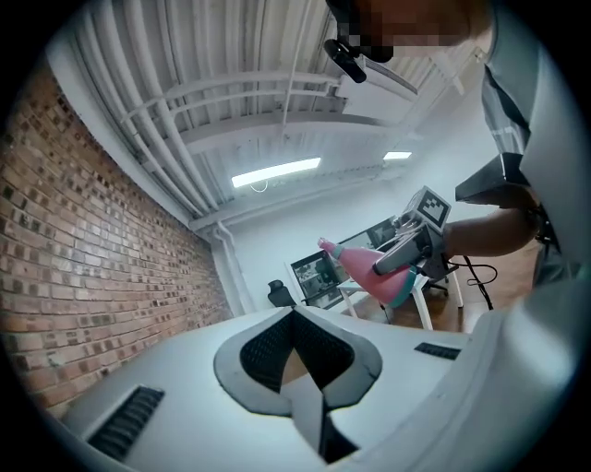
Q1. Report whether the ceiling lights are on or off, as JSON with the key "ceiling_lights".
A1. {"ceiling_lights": "on"}

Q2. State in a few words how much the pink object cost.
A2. Can't tell from the photo.

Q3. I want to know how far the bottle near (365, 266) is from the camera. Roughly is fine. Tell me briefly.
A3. The depth is 0.2 meters.

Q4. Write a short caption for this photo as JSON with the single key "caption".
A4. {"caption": "Fisheye view of a person holding a pink object with a handheld gripper in a room with a brick wall"}

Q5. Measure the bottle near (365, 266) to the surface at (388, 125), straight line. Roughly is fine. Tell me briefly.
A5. approx 3.1 meters

